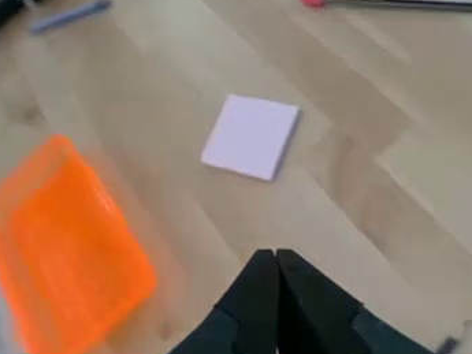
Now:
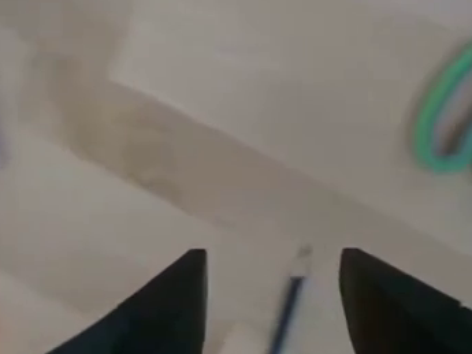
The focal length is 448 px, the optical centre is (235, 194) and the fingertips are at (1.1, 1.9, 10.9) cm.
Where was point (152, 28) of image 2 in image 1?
[416, 143]
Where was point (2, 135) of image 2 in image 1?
[284, 166]
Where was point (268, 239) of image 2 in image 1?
[442, 302]
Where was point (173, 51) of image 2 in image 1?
[424, 160]
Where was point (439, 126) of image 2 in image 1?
out of view
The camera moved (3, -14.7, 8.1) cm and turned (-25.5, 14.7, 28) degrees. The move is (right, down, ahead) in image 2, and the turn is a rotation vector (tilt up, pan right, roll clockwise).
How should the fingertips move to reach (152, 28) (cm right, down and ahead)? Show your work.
Match in image 1: (416, 143)
Lens distortion: small
Without the rotation = (416, 143) rotated by (25.5, -14.7, -28) degrees = (215, -135)
Disparity in y = -135 - 28 = -163 px
Pixels from centre = -135 - 194 = -329 px
Depth = (focal length * move down - pixels from centre * move ahead) / disparity = (448 * (-14.7) - (-329) * 8.1) / (-163) = (-6585.6 - (-2664.9)) / (-163) = -3920.7 / (-163) = 24.1 cm
Right of the camera ~ -4.5 cm
Down from the camera ~ -9.1 cm
From the fingertips = (right, down, depth) - fingertips = (-4.5, -9.1, 24.1) - (1.1, 1.9, 10.9) = (-5.6, -11.0, 13.2) cm
Between the fingers? no
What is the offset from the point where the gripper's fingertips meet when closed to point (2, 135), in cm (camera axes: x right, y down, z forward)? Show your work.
Match in image 1: (284, 166)
Lens distortion: small
Without the rotation = (284, 166) rotated by (25.5, -14.7, -28) degrees = (94, -42)
Disparity in y = -42 - 135 = -177 px
Pixels from centre = -42 - 194 = -236 px
Depth = (focal length * move down - pixels from centre * move ahead) / disparity = (448 * (-14.7) - (-236) * 8.1) / (-177) = (-6585.6 - (-1911.6)) / (-177) = -4674 / (-177) = 26.4 cm
Right of the camera ~ -13.9 cm
Down from the camera ~ -3.5 cm
From the fingertips = (right, down, depth) - fingertips = (-13.9, -3.5, 26.4) - (1.1, 1.9, 10.9) = (-15.0, -5.4, 15.5) cm
Between the fingers? no
